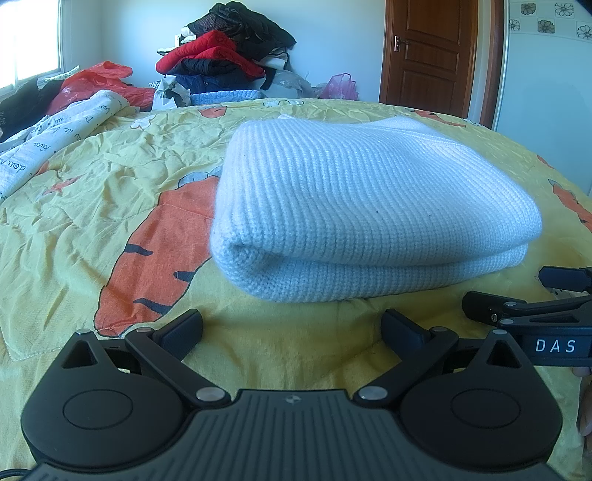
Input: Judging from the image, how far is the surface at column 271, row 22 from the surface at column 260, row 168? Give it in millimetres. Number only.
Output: 2303
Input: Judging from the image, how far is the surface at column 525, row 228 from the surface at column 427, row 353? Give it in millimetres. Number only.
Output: 142
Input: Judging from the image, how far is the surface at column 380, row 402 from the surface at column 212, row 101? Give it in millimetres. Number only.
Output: 980
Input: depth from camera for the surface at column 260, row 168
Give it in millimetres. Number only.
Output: 154
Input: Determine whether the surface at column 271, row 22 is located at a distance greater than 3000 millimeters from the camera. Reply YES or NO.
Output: NO
